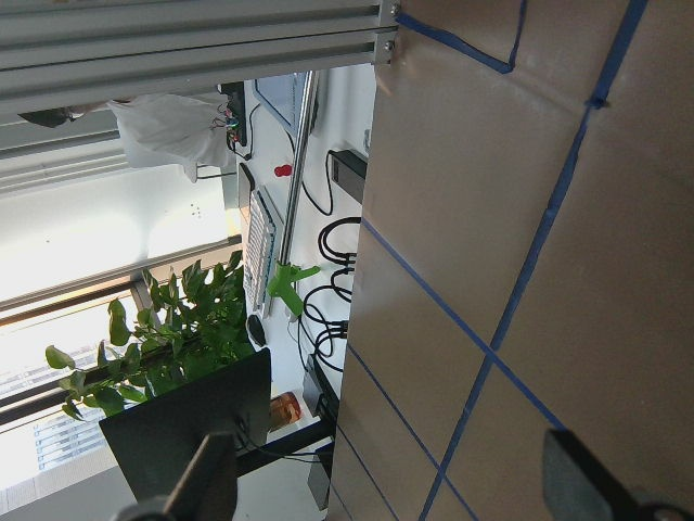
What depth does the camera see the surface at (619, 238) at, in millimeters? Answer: 333 mm
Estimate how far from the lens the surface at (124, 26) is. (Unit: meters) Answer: 0.343 m
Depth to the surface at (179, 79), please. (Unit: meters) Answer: 0.385 m
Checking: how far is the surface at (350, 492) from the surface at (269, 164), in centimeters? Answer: 69.0 cm
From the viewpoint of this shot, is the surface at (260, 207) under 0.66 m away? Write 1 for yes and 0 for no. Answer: 0
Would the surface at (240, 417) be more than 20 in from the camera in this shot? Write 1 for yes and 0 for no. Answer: 1
